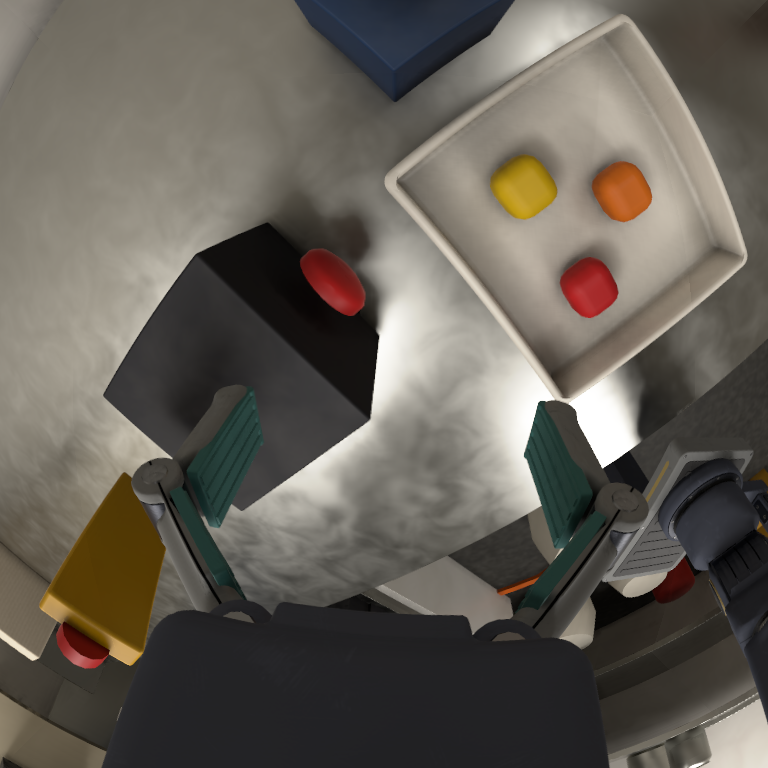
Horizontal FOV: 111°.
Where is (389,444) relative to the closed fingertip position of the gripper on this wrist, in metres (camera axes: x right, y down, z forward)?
(0.002, 0.050, 0.274)

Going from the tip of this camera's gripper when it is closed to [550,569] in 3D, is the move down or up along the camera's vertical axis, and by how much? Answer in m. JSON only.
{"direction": "down", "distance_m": 0.026}

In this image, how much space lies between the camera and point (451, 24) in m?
0.15

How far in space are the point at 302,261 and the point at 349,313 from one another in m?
0.04

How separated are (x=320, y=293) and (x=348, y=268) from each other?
0.102 feet

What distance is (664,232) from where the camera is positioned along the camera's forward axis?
0.907ft

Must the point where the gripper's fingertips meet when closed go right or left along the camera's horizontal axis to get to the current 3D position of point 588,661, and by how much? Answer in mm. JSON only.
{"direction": "right", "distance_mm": 27}

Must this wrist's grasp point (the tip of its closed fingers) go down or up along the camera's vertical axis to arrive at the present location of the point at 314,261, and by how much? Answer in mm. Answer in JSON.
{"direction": "up", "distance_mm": 88}

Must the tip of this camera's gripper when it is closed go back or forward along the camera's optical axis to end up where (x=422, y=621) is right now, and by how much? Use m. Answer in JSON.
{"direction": "back", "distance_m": 0.081}

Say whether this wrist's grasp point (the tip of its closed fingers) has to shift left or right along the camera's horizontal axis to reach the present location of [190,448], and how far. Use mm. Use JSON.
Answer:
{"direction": "left", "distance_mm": 58}

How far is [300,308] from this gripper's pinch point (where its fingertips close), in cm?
14.3

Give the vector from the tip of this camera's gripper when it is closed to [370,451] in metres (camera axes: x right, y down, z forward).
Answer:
(-0.018, 0.058, 0.280)

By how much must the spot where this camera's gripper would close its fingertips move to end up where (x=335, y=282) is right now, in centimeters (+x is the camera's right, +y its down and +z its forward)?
(-3.3, -7.4, 9.7)

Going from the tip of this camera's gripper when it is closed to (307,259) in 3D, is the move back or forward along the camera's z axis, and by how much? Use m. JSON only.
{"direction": "forward", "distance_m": 0.100}

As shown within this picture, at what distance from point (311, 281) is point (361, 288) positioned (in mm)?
38

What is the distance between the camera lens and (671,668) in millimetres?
1833

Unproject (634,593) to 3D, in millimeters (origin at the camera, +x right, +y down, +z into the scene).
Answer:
(1493, 1248, 1803)

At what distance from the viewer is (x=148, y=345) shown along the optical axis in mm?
216

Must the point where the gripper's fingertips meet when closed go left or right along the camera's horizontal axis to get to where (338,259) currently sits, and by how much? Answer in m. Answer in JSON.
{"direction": "left", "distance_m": 0.033}

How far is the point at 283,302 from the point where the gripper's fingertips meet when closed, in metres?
0.14
